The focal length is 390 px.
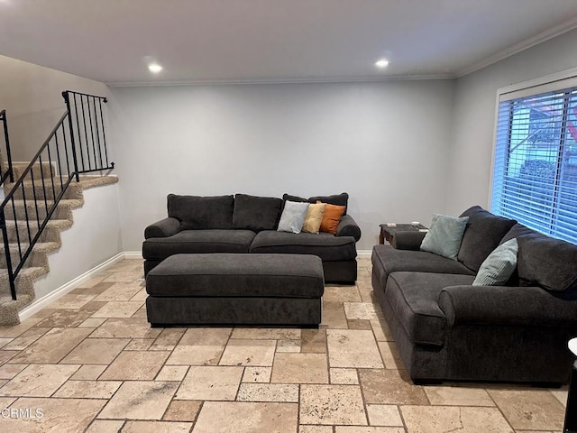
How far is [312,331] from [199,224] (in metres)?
2.29

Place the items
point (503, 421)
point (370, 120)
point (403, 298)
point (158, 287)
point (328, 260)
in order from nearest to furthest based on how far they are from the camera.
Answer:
point (503, 421)
point (403, 298)
point (158, 287)
point (328, 260)
point (370, 120)

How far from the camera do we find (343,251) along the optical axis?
4215 mm

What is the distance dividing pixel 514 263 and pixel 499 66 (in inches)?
89.3

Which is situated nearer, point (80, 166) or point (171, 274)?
point (171, 274)

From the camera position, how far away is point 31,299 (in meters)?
3.60

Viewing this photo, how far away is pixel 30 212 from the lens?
4.36 m

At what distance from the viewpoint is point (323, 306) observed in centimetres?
378

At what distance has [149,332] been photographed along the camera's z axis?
3268 millimetres

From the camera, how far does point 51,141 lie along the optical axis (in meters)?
5.25

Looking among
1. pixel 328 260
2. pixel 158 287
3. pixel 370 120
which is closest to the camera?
pixel 158 287

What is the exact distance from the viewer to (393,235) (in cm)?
408

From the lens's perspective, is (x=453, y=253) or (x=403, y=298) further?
(x=453, y=253)

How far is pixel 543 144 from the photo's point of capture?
3248 millimetres

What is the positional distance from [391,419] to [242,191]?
3710 mm

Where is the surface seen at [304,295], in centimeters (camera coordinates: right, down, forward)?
(13, 65, 321)

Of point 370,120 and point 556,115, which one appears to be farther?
point 370,120

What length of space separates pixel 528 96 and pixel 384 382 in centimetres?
269

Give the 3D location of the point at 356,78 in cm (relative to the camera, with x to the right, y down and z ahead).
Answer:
(86, -175, 497)

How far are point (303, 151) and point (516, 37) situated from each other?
272 cm

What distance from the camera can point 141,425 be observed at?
2.17m

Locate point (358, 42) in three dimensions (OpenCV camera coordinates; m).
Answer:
(0.58, -1.44, 3.24)

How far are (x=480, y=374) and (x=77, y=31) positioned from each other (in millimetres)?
3577
